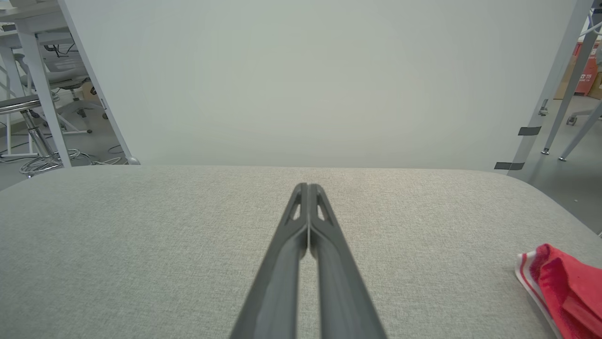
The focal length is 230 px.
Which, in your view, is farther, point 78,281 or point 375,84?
point 375,84

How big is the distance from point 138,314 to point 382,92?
22.66 inches

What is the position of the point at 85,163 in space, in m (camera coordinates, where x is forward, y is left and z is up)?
(1.388, 1.329, 0.029)

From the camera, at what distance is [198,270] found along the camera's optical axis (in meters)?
0.246

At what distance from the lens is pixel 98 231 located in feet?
1.009

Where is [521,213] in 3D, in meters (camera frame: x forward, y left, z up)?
(0.312, -0.313, -0.063)

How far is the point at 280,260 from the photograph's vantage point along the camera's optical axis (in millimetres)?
68

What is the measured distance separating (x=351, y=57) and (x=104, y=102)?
0.776 m

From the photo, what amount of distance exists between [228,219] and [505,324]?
0.309 m

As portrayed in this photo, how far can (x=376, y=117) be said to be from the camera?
1.887 feet

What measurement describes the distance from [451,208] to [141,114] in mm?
855

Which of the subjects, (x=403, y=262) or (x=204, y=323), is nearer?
(x=204, y=323)

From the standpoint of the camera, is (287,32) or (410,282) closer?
(410,282)

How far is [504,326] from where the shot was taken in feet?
0.606

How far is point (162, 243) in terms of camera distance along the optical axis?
0.282 m

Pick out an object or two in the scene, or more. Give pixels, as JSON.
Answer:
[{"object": "garment", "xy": [562, 286]}]

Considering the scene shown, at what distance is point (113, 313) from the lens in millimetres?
210

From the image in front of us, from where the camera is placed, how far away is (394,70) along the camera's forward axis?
513mm
